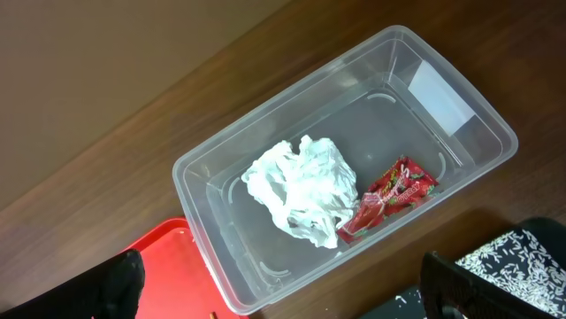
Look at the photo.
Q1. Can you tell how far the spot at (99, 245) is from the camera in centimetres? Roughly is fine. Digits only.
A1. 44

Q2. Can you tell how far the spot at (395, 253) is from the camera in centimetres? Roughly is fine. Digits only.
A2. 35

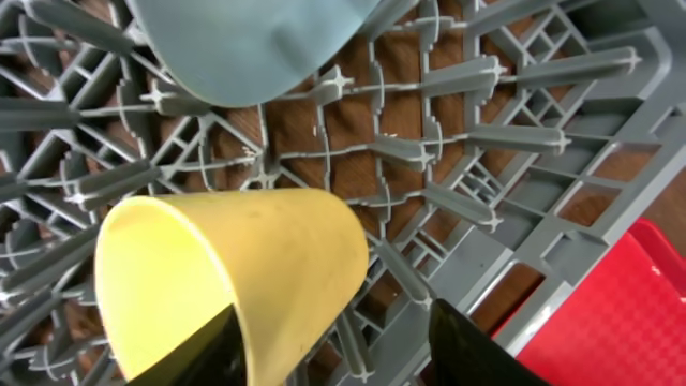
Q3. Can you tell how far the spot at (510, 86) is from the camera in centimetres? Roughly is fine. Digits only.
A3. 25

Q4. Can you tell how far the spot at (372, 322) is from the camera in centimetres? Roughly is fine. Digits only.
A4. 27

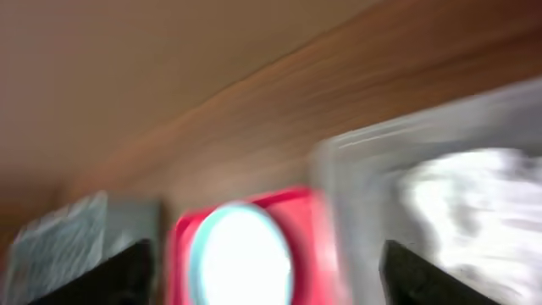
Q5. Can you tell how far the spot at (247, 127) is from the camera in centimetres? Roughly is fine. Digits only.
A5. 44

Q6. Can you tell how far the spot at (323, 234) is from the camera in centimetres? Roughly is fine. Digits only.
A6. 33

